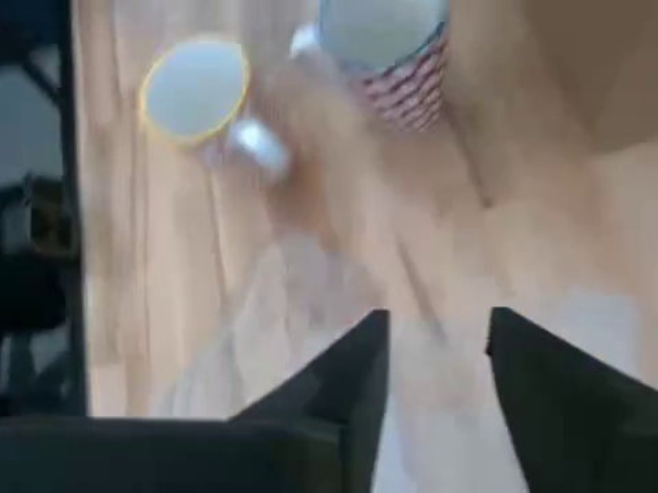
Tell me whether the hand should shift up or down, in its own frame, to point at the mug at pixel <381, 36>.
up
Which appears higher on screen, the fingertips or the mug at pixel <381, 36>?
the mug at pixel <381, 36>
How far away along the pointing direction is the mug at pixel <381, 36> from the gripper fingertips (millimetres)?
around 232 mm
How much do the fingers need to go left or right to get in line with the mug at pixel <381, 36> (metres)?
0.021 m left
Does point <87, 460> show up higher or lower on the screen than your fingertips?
lower
